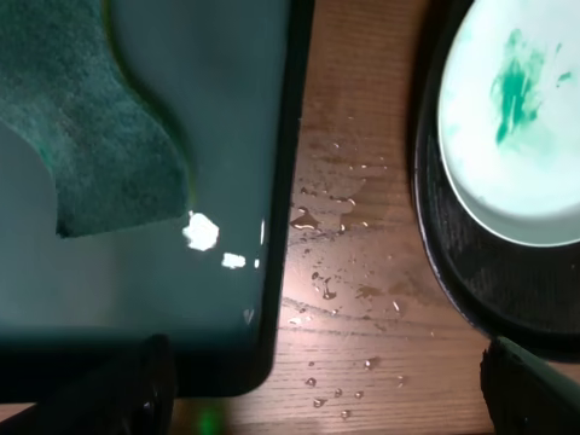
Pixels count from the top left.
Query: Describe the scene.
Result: A dark tray holding a piece of dark green material sits on the left of a brown wooden surface. On the right, a white dish with a green stain rests on a round black item. Drops of liquid are scattered on the wood between them, and dark gripper parts show at the bottom edge.
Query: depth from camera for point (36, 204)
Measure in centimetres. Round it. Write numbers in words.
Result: twenty-two centimetres
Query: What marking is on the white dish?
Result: It has a smeared green stain on it.
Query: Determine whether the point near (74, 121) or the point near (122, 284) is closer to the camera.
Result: the point near (74, 121)
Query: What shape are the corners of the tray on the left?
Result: The visible corner of the tray is rounded.
